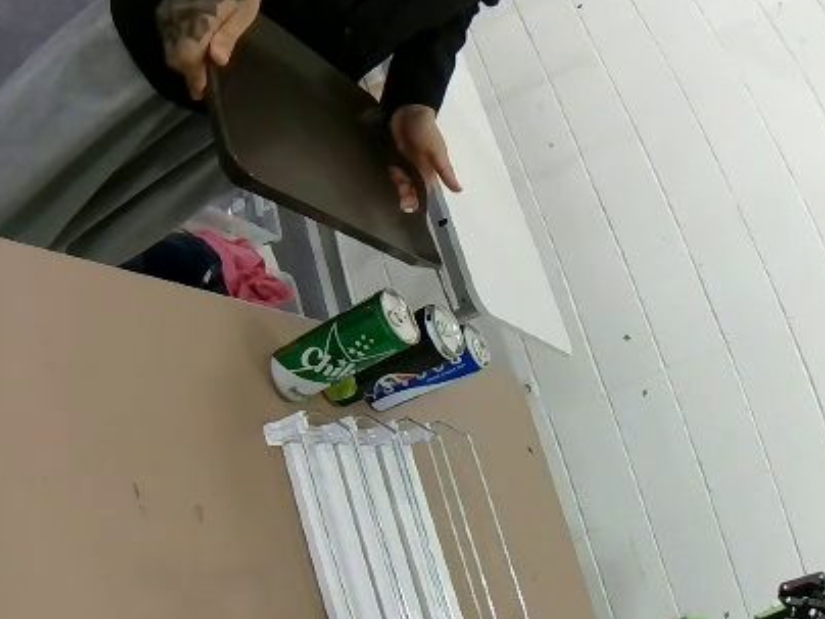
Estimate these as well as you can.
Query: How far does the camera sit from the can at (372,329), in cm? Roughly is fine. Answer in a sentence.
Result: Along the camera's viewing axis, the can at (372,329) is 58 cm out.
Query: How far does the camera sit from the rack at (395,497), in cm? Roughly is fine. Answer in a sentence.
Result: Along the camera's viewing axis, the rack at (395,497) is 73 cm out.
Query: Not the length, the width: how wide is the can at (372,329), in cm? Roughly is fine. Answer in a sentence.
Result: The width of the can at (372,329) is 5 cm.
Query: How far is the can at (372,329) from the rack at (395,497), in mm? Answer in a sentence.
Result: Taking depth into account, the can at (372,329) and the rack at (395,497) are 210 mm apart.
